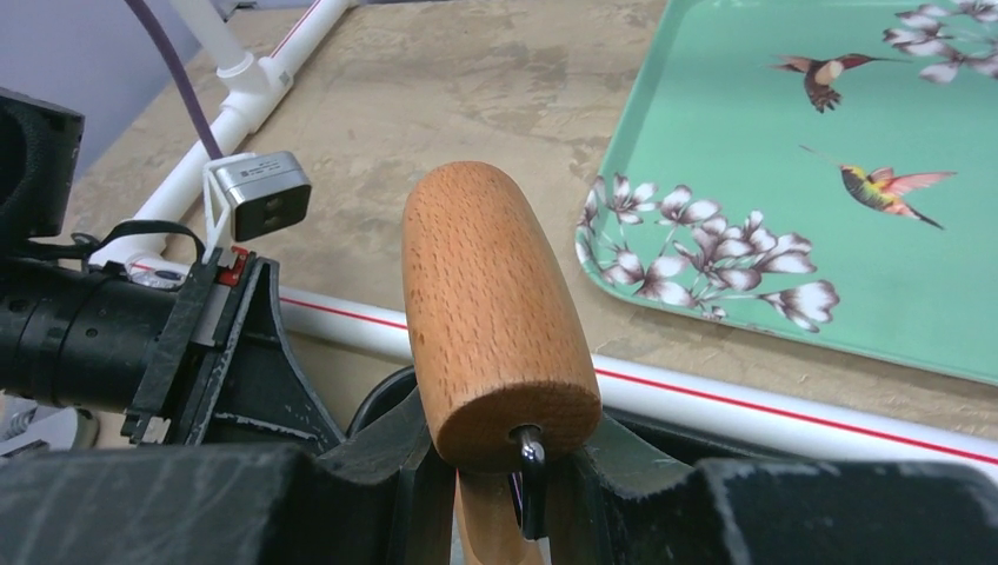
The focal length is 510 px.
If a pan meant to centre the green tray located at 791,205 went the right way but far too far, which edge of the view would the green tray located at 791,205 drift toward, left or right?
Answer: Left
Which way should the green tray located at 791,205 slide to reach the farther side edge of the photo, left or right?
Answer: Left
